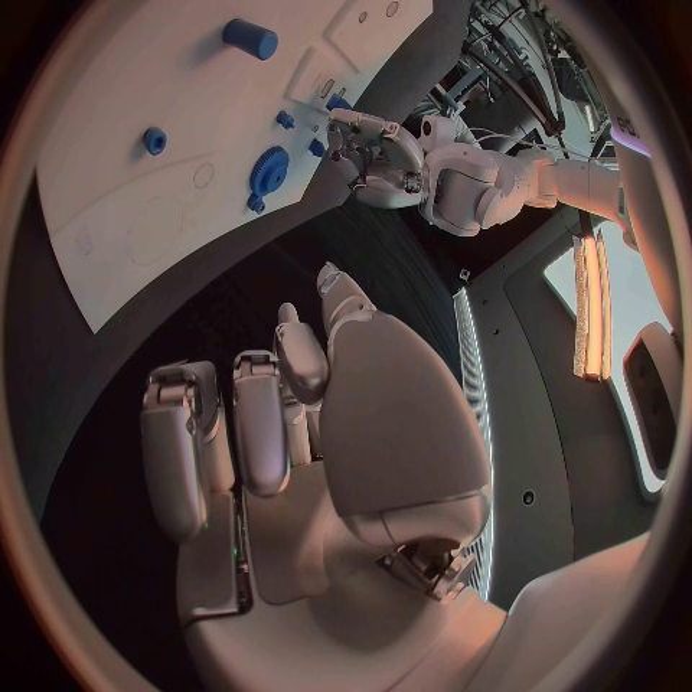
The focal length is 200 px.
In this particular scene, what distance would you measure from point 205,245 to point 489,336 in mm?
2223

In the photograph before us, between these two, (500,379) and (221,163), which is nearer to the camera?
(221,163)

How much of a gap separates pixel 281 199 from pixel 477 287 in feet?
9.12

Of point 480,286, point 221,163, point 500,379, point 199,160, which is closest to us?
point 199,160

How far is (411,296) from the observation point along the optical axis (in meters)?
1.64

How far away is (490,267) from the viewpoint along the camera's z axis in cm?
221.4

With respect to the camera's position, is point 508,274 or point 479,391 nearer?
point 479,391

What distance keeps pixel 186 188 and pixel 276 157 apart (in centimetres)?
11.6

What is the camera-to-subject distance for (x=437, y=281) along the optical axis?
236.0 cm

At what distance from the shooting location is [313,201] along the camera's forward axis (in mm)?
468

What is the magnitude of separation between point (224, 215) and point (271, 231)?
7.95 inches

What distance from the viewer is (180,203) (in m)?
0.13

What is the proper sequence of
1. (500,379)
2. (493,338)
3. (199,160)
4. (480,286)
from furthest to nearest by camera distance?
(480,286) > (493,338) > (500,379) > (199,160)

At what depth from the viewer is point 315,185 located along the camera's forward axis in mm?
399

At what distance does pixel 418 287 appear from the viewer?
72.30 inches

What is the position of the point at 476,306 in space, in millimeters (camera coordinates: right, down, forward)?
(1692, -396, 2054)

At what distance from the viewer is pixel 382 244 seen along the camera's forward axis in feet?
5.18

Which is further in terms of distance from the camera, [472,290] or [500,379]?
[472,290]

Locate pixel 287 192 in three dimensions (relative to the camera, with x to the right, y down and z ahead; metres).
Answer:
(-0.097, -0.226, 0.306)

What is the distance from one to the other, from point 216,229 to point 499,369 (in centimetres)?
195.1

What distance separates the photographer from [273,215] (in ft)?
1.13

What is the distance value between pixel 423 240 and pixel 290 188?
8.281ft

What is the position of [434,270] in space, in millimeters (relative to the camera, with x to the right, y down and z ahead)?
(1303, -840, 2431)
